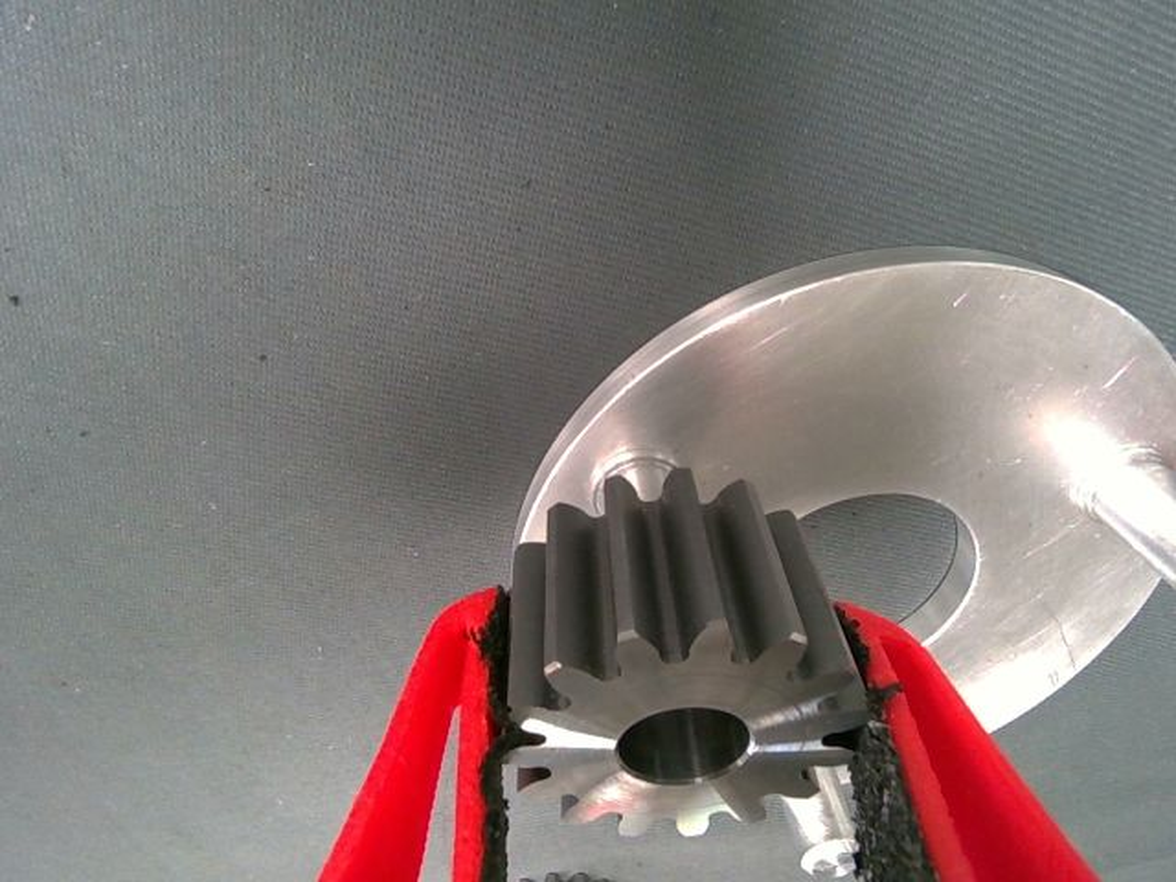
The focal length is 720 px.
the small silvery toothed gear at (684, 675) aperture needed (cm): 3.7
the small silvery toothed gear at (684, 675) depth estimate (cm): 7.3
